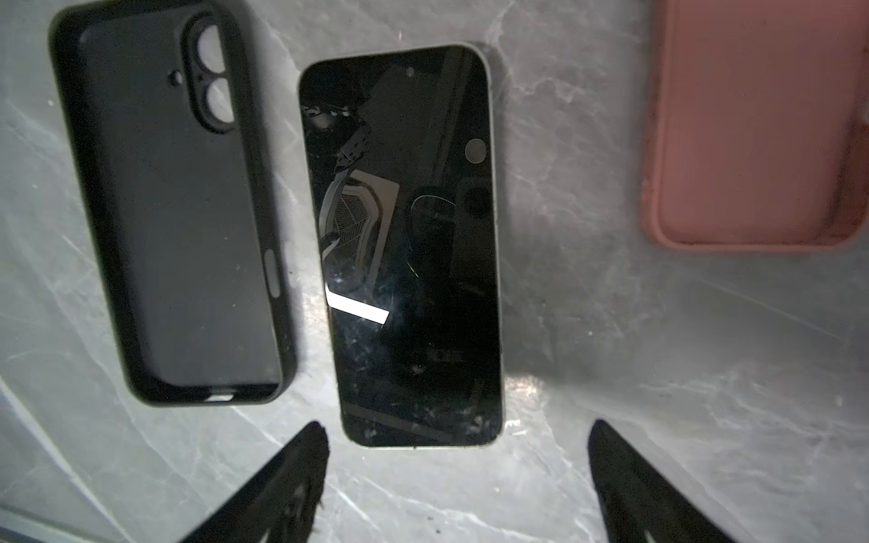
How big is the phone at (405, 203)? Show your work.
Real size ≈ 14.7 cm
Edge pixels: (390, 53), (431, 445)
Size in pixels = √((431 - 390)² + (445 - 53)²) = 394 px
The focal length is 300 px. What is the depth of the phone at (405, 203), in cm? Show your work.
Depth = focal length × real size / size in pixels = 300 × 14.7 / 394 = 11.2 cm
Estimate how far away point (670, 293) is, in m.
0.122
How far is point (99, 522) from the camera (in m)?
0.155
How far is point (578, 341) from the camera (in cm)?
12.8
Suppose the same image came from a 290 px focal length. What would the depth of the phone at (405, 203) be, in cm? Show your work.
Depth = focal length × real size / size in pixels = 290 × 14.7 / 394 = 10.8 cm
